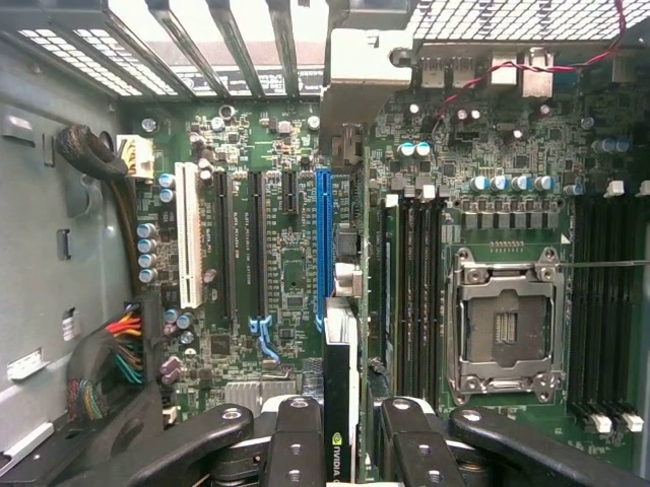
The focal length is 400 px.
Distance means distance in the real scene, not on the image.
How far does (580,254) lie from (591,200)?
0.03 metres

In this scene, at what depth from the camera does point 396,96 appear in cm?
24.1

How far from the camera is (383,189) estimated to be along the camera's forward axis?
247 mm

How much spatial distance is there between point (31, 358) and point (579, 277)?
0.978ft

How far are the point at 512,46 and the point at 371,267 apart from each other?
0.14m

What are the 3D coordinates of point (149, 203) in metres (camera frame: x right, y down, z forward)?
(-0.107, -0.027, 0.244)

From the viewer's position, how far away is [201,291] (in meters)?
0.24

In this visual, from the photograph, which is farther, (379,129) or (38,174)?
(379,129)

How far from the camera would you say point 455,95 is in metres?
0.23

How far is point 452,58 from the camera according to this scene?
0.23 meters

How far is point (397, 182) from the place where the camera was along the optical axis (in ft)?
0.80

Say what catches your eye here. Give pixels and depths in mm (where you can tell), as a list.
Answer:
- blue connector strip (323, 245): 244 mm
- gpu (340, 407)
- square silver CPU socket (505, 325): 254 mm

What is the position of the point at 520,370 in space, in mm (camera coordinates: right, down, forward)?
(126, 79, 255)

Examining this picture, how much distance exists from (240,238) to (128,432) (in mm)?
118

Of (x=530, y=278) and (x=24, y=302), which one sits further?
(x=530, y=278)

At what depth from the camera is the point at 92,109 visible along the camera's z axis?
21.1 centimetres

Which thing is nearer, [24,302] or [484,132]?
[24,302]

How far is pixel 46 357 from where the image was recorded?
0.17 metres
